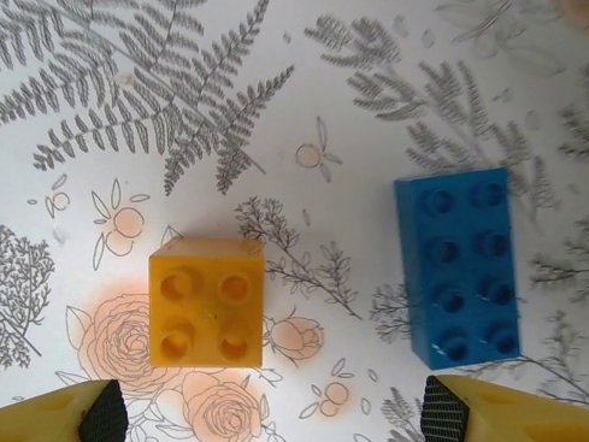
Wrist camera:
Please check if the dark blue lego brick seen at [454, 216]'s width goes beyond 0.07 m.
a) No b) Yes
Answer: a)
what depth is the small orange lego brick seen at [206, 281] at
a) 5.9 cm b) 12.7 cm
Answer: b)
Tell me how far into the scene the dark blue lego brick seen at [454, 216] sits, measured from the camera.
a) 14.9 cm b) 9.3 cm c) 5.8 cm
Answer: a)
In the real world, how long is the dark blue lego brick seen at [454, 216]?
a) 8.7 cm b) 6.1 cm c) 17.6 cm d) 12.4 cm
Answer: b)
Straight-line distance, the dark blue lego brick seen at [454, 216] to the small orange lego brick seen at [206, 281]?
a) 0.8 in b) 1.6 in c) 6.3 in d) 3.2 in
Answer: d)
